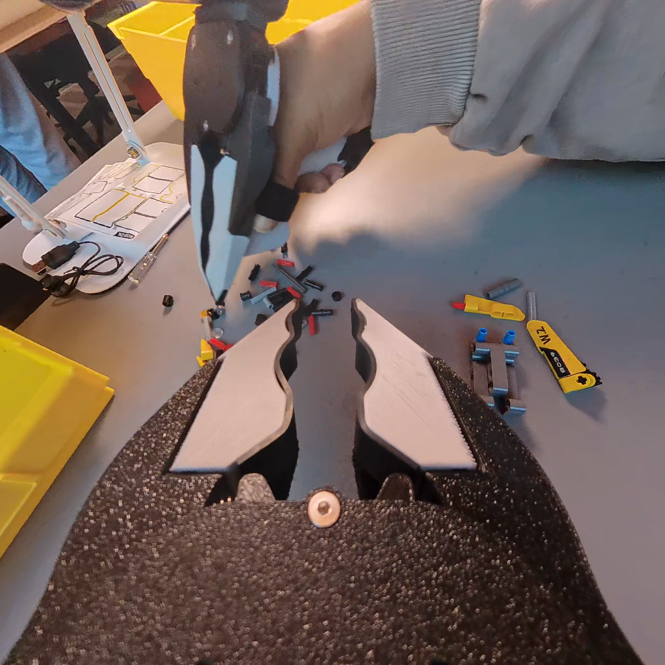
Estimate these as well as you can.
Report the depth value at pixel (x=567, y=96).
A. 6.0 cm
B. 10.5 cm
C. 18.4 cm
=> C.
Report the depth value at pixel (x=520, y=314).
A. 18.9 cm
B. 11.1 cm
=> A.
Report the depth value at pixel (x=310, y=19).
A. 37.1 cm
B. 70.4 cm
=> A.
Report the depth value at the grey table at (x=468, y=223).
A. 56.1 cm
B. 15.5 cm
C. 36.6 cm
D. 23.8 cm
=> D.
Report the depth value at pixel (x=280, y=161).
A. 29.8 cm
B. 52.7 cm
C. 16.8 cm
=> C.
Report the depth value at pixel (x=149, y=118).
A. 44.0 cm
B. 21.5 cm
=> A.
